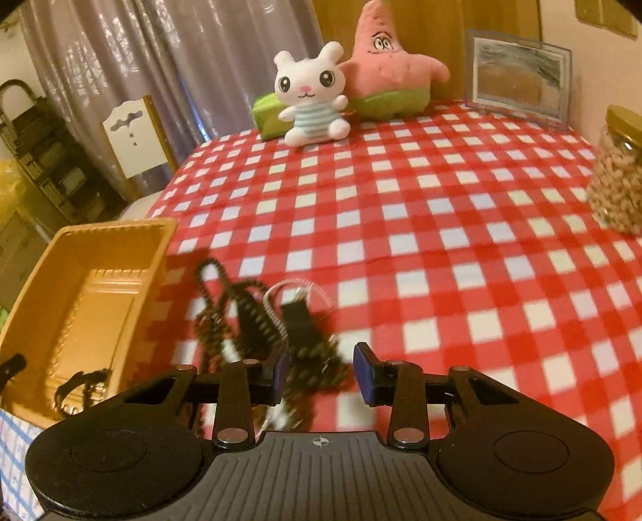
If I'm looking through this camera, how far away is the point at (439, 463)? 4.6 cm.
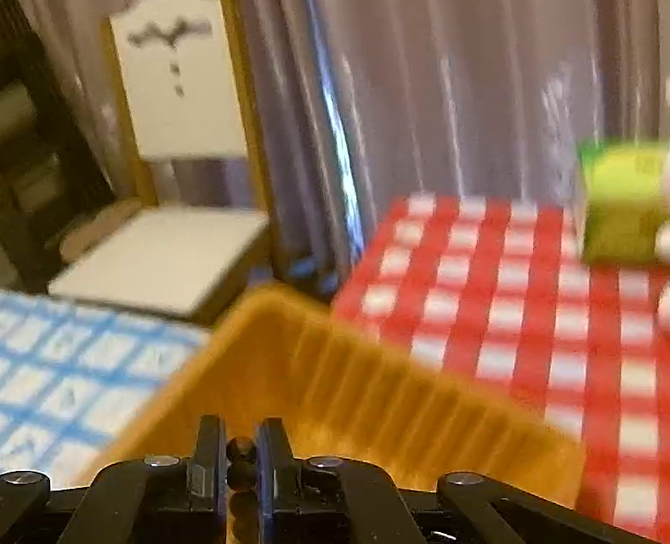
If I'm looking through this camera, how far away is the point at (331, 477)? 9.3 cm.
